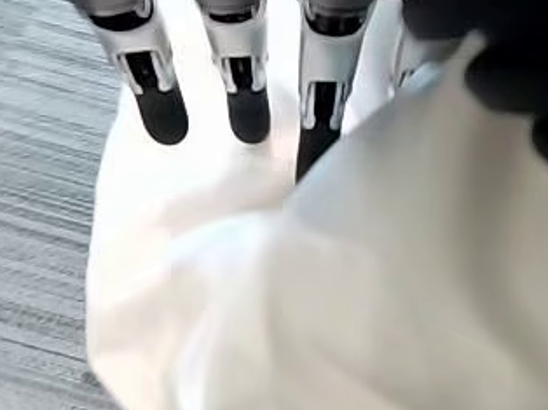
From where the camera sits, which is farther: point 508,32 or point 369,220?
point 369,220

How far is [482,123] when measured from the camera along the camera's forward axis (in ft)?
0.31

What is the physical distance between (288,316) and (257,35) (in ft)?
0.25

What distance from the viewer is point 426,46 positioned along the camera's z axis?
136mm

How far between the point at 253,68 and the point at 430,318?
8.4cm

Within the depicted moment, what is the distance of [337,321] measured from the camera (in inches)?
5.25

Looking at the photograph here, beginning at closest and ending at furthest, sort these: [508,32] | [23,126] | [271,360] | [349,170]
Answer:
[508,32]
[349,170]
[271,360]
[23,126]

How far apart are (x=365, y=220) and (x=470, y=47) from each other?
0.167 feet

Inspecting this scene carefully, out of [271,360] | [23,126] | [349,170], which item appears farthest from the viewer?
[23,126]

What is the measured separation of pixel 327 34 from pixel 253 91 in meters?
0.04

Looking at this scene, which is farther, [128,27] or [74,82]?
[74,82]

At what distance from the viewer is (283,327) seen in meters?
0.14

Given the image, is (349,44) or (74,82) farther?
(74,82)

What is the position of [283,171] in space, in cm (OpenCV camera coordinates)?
(0.4, -1.5, 22.9)

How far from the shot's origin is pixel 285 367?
0.15m

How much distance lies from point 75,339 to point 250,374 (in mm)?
470

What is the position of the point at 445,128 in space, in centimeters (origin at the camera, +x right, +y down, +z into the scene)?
(3.4, -1.5, 10.1)

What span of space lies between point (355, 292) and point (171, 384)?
10.6 cm

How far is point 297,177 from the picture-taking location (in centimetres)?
18.6

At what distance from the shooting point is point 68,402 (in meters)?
0.55

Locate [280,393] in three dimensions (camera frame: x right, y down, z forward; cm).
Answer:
(0.2, 5.4, 15.4)

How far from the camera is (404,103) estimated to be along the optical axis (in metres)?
0.11

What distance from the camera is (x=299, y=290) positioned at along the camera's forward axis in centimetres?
13.9
